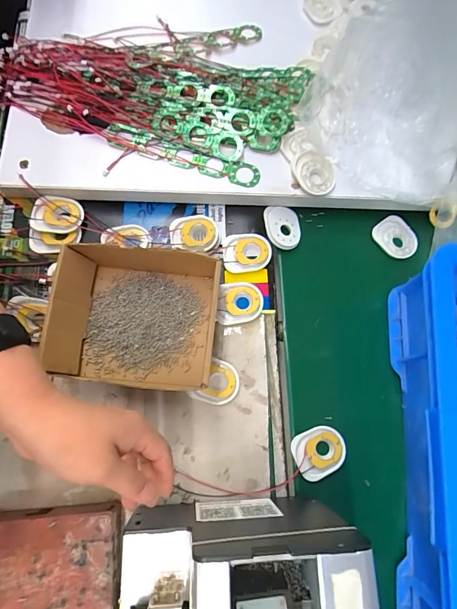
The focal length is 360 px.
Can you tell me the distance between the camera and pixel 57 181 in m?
0.427

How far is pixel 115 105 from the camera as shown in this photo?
1.451ft

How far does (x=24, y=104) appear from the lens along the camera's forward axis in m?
0.455

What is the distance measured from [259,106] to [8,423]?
0.425 meters

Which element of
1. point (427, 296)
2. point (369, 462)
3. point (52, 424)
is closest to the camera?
point (52, 424)

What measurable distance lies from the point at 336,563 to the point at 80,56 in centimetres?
59.3

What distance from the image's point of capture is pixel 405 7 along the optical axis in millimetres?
366

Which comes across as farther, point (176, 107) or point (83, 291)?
point (176, 107)

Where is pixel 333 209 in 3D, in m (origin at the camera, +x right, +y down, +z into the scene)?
(0.136, -0.123, 0.470)

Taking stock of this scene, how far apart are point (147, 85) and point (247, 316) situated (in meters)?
0.311

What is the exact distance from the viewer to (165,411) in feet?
1.304

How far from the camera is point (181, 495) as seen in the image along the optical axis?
1.223ft

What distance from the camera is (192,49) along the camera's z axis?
477mm

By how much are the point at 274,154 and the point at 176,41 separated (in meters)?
0.209

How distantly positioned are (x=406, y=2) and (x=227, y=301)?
1.161 ft

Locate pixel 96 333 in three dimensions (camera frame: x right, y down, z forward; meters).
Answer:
(-0.145, 0.032, 0.398)

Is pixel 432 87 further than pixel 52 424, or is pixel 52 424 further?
pixel 432 87

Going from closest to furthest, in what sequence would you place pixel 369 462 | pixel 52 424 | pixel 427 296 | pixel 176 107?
pixel 52 424
pixel 427 296
pixel 369 462
pixel 176 107

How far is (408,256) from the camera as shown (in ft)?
1.535

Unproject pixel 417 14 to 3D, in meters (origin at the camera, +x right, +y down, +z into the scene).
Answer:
(0.197, -0.302, 0.376)

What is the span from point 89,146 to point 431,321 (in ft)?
1.406

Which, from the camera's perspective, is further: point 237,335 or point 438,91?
point 438,91

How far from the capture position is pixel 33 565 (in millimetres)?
316
